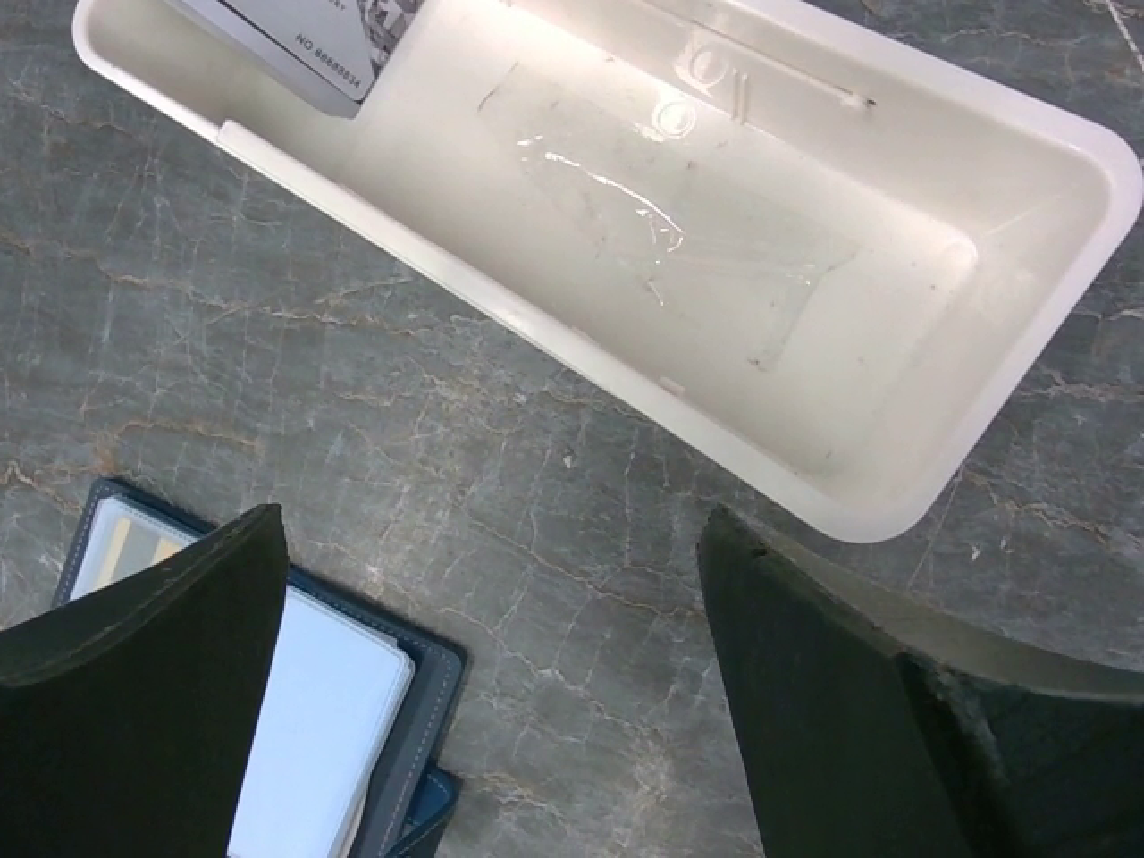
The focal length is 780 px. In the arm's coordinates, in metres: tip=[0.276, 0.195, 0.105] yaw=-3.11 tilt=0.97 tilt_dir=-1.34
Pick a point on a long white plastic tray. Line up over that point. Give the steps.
Long white plastic tray: at (790, 227)
Going straight down, the gripper lands at: (581, 500)
Gap right in the image ~ 0.064 m
Gap up in the image ~ 0.080 m
Image right, in the arm's axes = (cos(yaw), sin(yaw)) = (cos(-3.11), sin(-3.11)) = (-1.000, -0.032)
Image up, in the arm's axes = (-sin(yaw), cos(yaw)) = (0.032, -1.000)
Move = gap right * image right + gap up * image up = 0.064 * (-1.000, -0.032) + 0.080 * (0.032, -1.000) = (-0.061, -0.082) m
New position = tip + move = (0.276, 0.195) + (-0.061, -0.082) = (0.215, 0.113) m
Length of the move = sqrt((-0.061)**2 + (-0.082)**2) = 0.102 m
Lined up to begin with (within 0.02 m)? 0.102 >= 0.02, so no
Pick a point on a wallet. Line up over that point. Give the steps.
Wallet: at (412, 790)
Going straight down, the gripper lands at: (581, 500)
Gap right in the image ~ -0.054 m
Gap up in the image ~ -0.093 m
Image right, in the arm's axes = (cos(yaw), sin(yaw)) = (cos(-3.11), sin(-3.11)) = (-1.000, -0.032)
Image up, in the arm's axes = (-sin(yaw), cos(yaw)) = (0.032, -1.000)
Move = gap right * image right + gap up * image up = -0.054 * (-1.000, -0.032) + (-0.093) * (0.032, -1.000) = (0.051, 0.095) m
New position = tip + move = (0.276, 0.195) + (0.051, 0.095) = (0.327, 0.290) m
Length of the move = sqrt(0.051**2 + 0.095**2) = 0.108 m
Lined up to begin with (within 0.02 m)? 0.108 >= 0.02, so no
